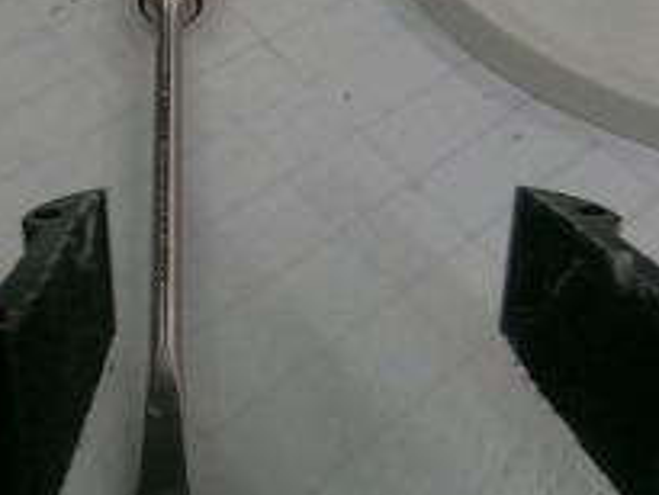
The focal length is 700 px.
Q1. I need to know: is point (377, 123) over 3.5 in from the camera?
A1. yes

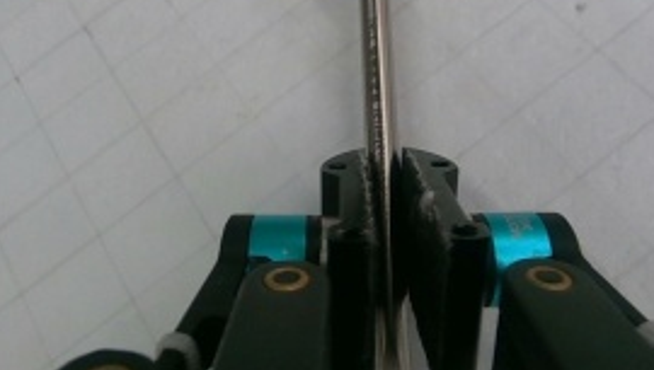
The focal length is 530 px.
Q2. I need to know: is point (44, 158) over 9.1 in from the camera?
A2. no

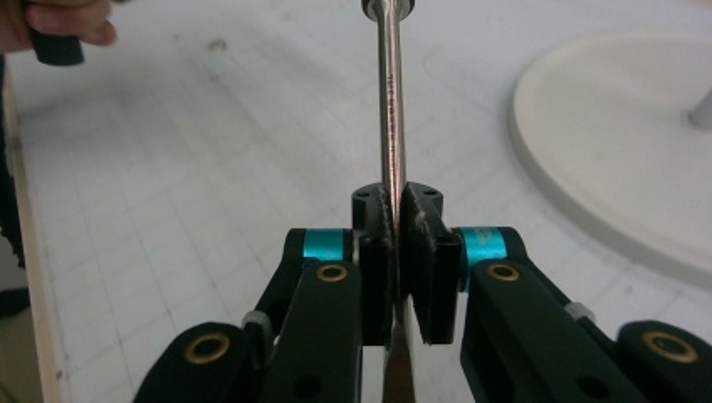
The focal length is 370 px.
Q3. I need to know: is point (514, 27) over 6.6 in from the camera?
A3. yes

